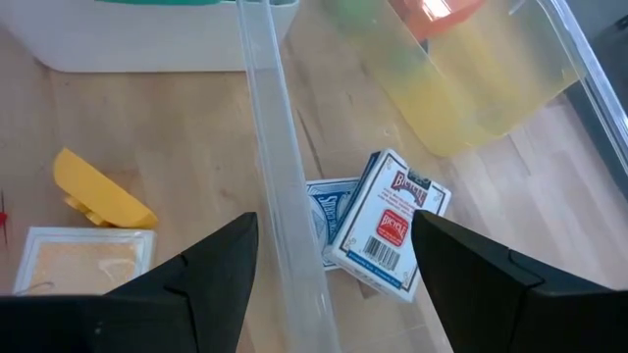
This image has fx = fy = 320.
Taking the flat pale pack as zero, is the gripper's sideways error toward the camera's left or right?
Answer: right
After giving the photo a quarter turn to the left, is the gripper below or above the flat pale pack?
Answer: above
Which of the yellow block at (98, 201) or the flat pale pack sits with a smaller gap to the image's lower border?
Answer: the flat pale pack
